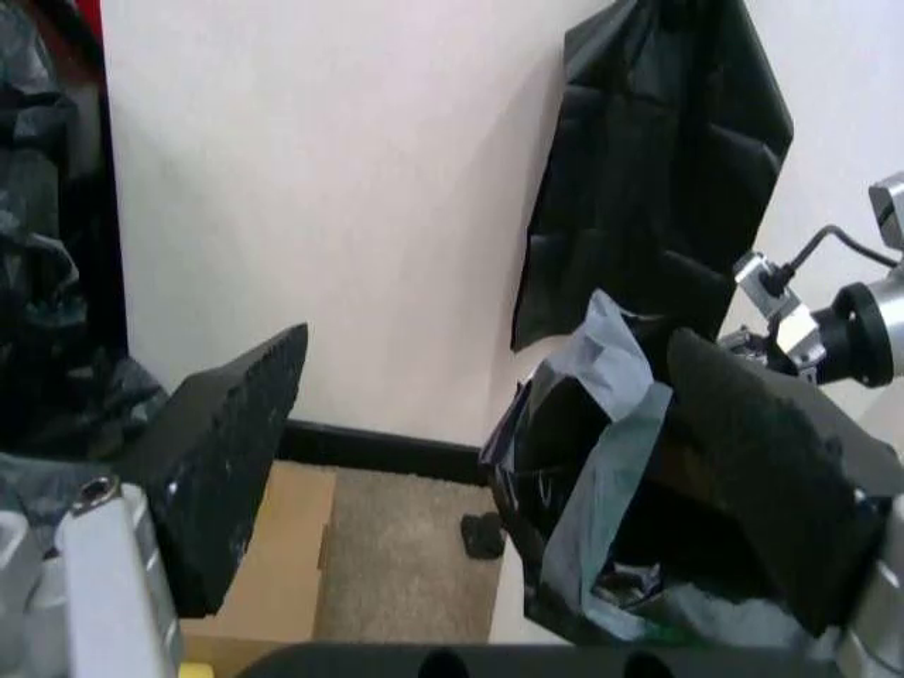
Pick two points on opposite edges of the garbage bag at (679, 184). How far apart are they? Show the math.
Physical size ≈ 25.0 cm
Edge pixels: (548, 159), (767, 202)
Apparent size = √((767 − 548)² + (202 − 159)²) = 223 px
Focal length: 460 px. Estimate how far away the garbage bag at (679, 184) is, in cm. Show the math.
Depth = focal length × physical size ÷ apparent size = 460 × 25.0 ÷ 223 = 51.6 cm
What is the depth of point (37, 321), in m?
0.459
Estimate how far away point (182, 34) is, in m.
0.464
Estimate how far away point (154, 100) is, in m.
0.482
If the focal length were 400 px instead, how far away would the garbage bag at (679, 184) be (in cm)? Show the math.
Depth = focal length × physical size ÷ apparent size = 400 × 25.0 ÷ 223 = 44.8 cm
